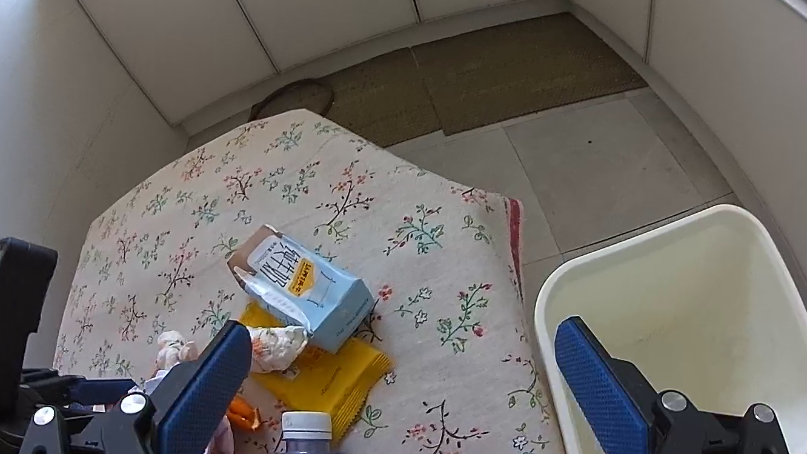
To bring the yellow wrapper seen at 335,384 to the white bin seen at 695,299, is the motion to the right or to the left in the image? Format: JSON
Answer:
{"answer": "right"}
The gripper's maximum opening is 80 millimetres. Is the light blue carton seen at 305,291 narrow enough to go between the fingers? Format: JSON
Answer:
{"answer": true}
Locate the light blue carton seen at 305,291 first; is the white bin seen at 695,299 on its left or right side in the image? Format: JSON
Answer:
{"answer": "right"}
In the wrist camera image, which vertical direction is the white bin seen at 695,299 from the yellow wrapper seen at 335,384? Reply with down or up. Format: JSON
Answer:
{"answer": "up"}
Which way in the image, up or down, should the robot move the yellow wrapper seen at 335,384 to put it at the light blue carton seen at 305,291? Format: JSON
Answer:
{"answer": "up"}
